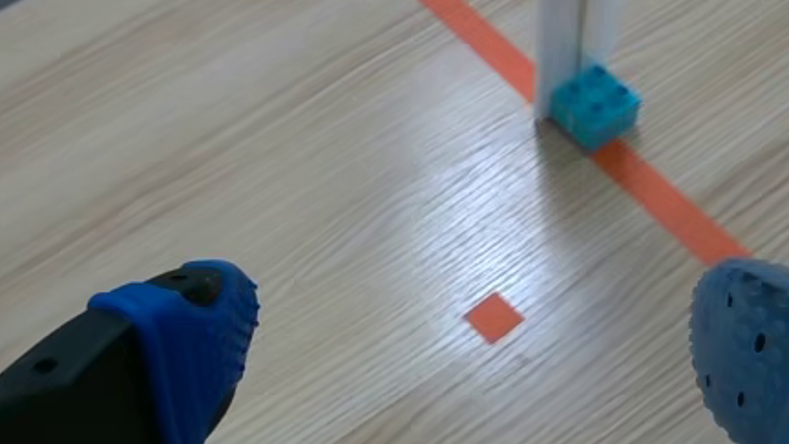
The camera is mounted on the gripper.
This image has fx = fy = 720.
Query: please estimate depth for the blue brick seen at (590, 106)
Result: 35.1 centimeters
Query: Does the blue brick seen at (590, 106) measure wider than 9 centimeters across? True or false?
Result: false
